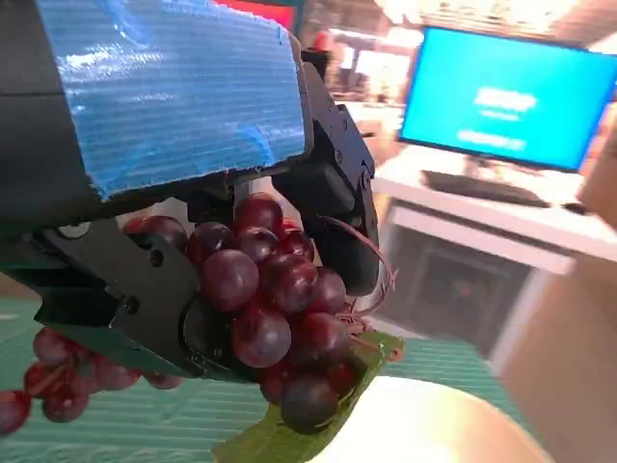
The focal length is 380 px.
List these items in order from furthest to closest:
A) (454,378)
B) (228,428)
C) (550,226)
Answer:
1. (550,226)
2. (454,378)
3. (228,428)

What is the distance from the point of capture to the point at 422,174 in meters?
1.325

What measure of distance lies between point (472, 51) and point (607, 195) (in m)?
2.809

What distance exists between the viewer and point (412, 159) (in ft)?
5.059

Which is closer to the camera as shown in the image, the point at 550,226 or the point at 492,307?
the point at 550,226

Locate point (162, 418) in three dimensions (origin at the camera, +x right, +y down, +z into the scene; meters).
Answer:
(-0.126, 0.161, 0.327)

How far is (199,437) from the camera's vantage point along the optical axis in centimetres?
31.8

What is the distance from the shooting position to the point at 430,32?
1108 mm

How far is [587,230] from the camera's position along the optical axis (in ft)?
3.480

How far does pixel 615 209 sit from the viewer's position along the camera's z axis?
3007 millimetres

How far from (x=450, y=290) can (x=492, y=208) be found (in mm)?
487

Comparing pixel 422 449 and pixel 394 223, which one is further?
pixel 394 223

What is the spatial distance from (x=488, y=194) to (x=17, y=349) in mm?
1202

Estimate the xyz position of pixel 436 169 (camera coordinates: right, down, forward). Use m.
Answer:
(0.482, -0.241, 1.408)

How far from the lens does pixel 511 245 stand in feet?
3.598

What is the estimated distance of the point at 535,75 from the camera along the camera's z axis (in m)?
1.086

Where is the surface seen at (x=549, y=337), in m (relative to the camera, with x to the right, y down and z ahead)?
(1.208, 0.516, 1.870)

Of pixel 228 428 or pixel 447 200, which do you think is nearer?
pixel 228 428

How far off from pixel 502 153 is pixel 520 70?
0.241m

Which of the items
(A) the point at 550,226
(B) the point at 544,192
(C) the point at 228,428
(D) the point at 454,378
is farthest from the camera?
(B) the point at 544,192

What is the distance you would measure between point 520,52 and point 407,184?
487 millimetres

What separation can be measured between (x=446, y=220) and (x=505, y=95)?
0.408m

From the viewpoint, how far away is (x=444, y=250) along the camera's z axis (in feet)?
4.627
